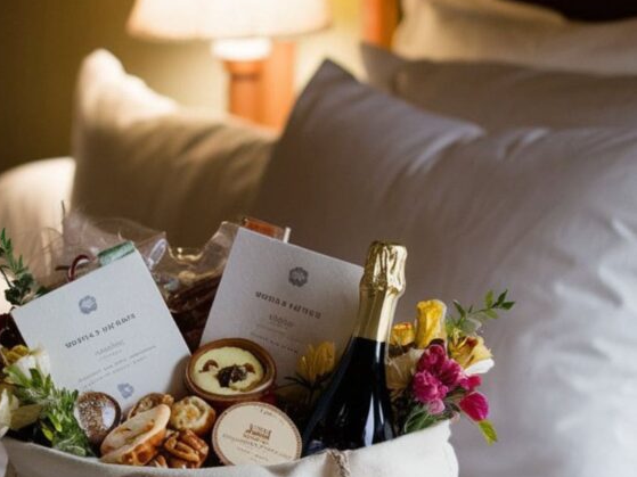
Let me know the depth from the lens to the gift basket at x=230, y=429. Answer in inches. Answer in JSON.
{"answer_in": 55.0}
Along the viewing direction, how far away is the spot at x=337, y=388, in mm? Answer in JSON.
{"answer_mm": 1441}
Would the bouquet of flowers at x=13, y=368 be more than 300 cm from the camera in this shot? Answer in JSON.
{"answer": false}
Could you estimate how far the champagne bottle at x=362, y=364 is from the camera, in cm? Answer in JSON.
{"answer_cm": 142.4}
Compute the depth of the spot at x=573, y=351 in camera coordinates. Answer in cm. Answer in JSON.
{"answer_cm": 174.2}
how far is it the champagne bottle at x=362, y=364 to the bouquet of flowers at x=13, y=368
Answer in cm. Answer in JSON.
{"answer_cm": 25.6}
